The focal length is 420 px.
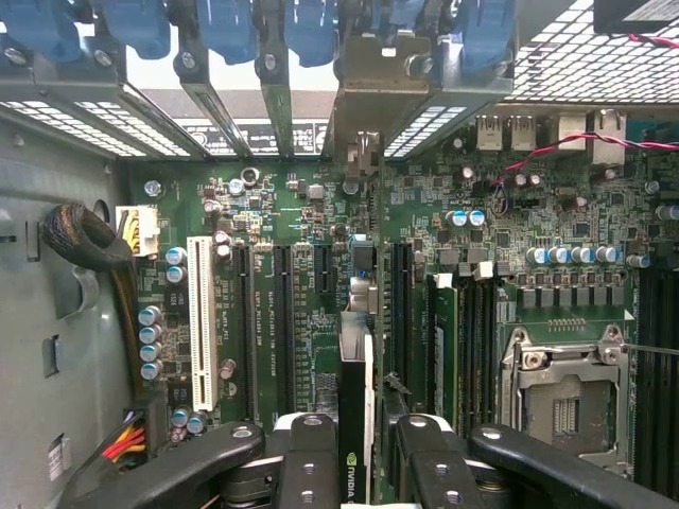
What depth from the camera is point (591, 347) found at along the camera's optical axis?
0.763 feet

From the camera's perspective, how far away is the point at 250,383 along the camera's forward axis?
217 mm

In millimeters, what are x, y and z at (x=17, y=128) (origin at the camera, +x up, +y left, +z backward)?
(43, 105, -135)

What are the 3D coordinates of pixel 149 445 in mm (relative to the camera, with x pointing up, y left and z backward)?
(-87, 88, -193)

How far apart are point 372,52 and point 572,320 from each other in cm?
19.7

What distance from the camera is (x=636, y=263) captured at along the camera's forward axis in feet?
0.76

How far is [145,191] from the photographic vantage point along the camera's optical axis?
20.9 centimetres

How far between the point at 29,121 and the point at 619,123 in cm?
24.4

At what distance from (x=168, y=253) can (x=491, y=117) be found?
0.569 feet

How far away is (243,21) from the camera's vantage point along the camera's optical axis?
3.62 inches

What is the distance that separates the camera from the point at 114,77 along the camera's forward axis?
10.3 cm

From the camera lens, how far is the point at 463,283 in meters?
0.21

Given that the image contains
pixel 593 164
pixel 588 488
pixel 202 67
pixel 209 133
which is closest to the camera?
pixel 588 488

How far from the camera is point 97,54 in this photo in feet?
0.33

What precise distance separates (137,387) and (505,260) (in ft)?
0.67

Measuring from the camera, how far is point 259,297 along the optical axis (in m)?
0.22

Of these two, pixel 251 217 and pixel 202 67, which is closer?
pixel 202 67

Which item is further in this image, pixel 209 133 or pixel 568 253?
pixel 568 253

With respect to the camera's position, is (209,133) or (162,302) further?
(162,302)

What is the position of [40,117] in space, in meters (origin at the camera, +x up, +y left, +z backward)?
(0.044, 0.093, -0.128)

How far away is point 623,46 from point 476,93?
0.06 meters

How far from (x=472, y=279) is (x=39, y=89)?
192 millimetres

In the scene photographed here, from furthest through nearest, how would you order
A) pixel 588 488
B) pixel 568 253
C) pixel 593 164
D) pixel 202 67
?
pixel 568 253 → pixel 593 164 → pixel 202 67 → pixel 588 488
